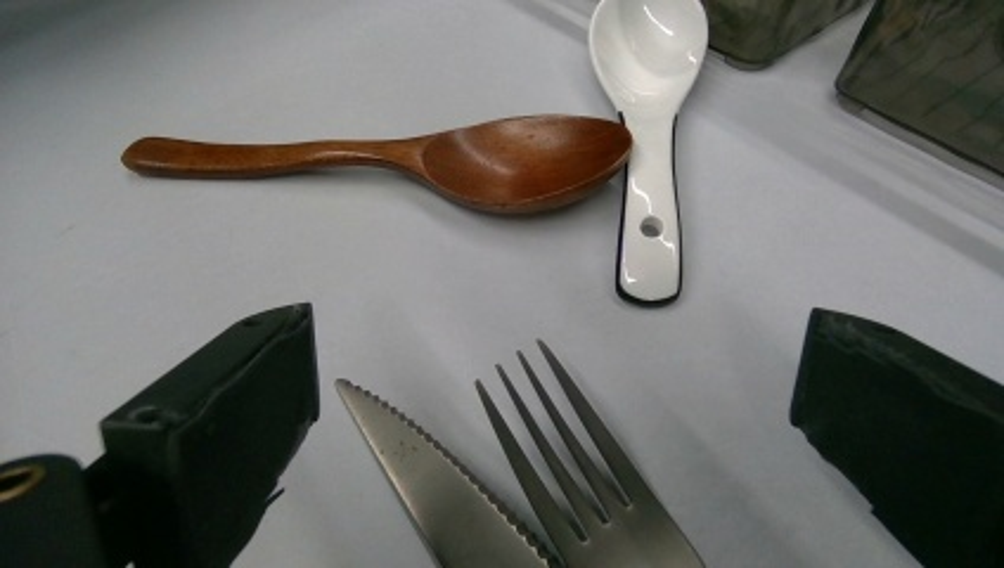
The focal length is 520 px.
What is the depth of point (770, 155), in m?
0.166
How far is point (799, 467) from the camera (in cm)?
11.1
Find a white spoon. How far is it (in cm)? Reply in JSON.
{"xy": [647, 31], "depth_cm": 19.0}
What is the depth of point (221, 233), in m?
0.171
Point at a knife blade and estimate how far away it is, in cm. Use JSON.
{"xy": [474, 538], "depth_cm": 10.7}
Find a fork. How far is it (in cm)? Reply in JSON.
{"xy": [619, 533], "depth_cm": 10.6}
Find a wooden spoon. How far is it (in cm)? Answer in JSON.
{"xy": [524, 164], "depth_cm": 15.6}
